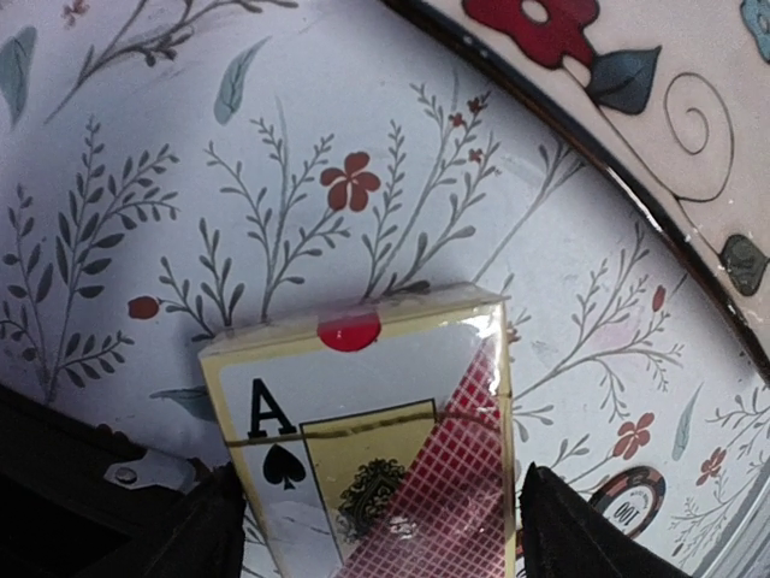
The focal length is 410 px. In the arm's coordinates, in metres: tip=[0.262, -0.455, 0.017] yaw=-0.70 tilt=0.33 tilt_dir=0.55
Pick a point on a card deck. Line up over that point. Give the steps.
Card deck: pixel (361, 422)
Where the gripper would land: (382, 490)
Gap right in the image: about -0.004 m
Gap up in the image: about 0.024 m
Image right, in the arm's axes = (cos(yaw), sin(yaw)) = (cos(-0.70), sin(-0.70)) = (0.765, -0.644)
Image up, in the arm's axes = (-sin(yaw), cos(yaw)) = (0.644, 0.765)
Move = gap right * image right + gap up * image up = -0.004 * (0.765, -0.644) + 0.024 * (0.644, 0.765) = (0.012, 0.021) m
New position = tip + move = (0.262, -0.455) + (0.012, 0.021) = (0.274, -0.434) m
Distance to move = sqrt(0.012^2 + 0.021^2) = 0.024 m
Lined up already (within 0.02 m)? 0.024 >= 0.02, so no
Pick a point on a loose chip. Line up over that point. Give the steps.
Loose chip: pixel (626, 494)
Where the gripper would land: (382, 490)
Gap right in the image: about 0.091 m
Gap up in the image: about -0.028 m
Image right, in the arm's axes = (cos(yaw), sin(yaw)) = (cos(-0.70), sin(-0.70)) = (0.765, -0.644)
Image up, in the arm's axes = (-sin(yaw), cos(yaw)) = (0.644, 0.765)
Move = gap right * image right + gap up * image up = 0.091 * (0.765, -0.644) + (-0.028) * (0.644, 0.765) = (0.052, -0.080) m
New position = tip + move = (0.262, -0.455) + (0.052, -0.080) = (0.314, -0.535) m
Distance to move = sqrt(0.052^2 + (-0.080)^2) = 0.095 m
Lined up already (within 0.02 m)? 0.095 >= 0.02, so no
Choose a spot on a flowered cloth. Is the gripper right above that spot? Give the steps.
Flowered cloth: pixel (181, 181)
Where the gripper would land: (382, 490)
Gap right in the image: about -0.049 m
Gap up in the image: about 0.077 m
Image right, in the arm's axes = (cos(yaw), sin(yaw)) = (cos(-0.70), sin(-0.70)) = (0.765, -0.644)
Image up, in the arm's axes = (-sin(yaw), cos(yaw)) = (0.644, 0.765)
Move = gap right * image right + gap up * image up = -0.049 * (0.765, -0.644) + 0.077 * (0.644, 0.765) = (0.012, 0.090) m
New position = tip + move = (0.262, -0.455) + (0.012, 0.090) = (0.274, -0.365) m
Distance to move = sqrt(0.012^2 + 0.090^2) = 0.091 m
Lined up (within 0.02 m)? 0.091 >= 0.02, so no
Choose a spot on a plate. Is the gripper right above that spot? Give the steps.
Plate: pixel (673, 108)
Where the gripper would land: (382, 490)
Gap right in the image: about 0.085 m
Gap up in the image: about 0.101 m
Image right, in the arm's axes = (cos(yaw), sin(yaw)) = (cos(-0.70), sin(-0.70)) = (0.765, -0.644)
Image up, in the arm's axes = (-sin(yaw), cos(yaw)) = (0.644, 0.765)
Move = gap right * image right + gap up * image up = 0.085 * (0.765, -0.644) + 0.101 * (0.644, 0.765) = (0.130, 0.023) m
New position = tip + move = (0.262, -0.455) + (0.130, 0.023) = (0.392, -0.432) m
Distance to move = sqrt(0.130^2 + 0.023^2) = 0.132 m
Lined up (within 0.02 m)? 0.132 >= 0.02, so no
